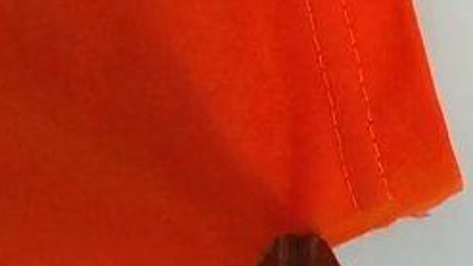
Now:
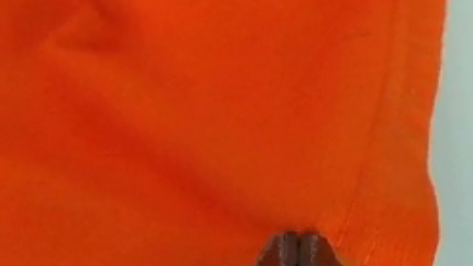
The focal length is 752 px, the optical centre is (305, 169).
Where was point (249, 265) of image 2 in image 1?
on the gripper
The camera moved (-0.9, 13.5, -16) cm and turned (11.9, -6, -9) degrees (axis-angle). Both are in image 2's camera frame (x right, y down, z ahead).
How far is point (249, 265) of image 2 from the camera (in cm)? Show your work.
Match in image 1: it moves with the camera, so can't triangulate
Depth by eye ~ 32.0 cm
